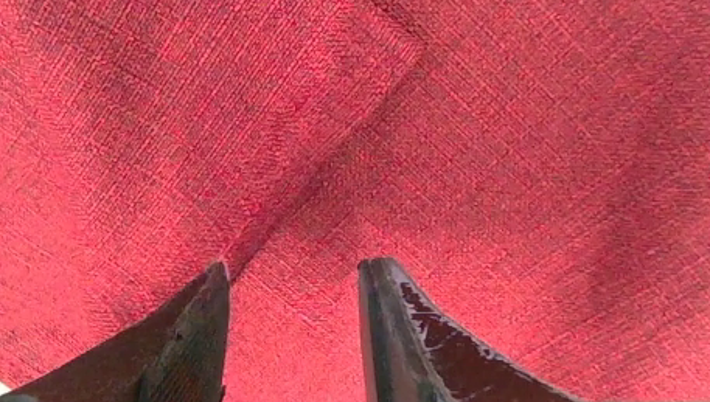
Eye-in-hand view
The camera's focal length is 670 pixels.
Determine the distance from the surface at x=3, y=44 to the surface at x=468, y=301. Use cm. 12.7 cm
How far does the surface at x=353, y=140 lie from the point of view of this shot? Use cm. 15.3 cm
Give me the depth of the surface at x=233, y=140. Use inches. 6.1 in
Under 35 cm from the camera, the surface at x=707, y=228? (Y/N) Y
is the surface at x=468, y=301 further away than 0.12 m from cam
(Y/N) Y
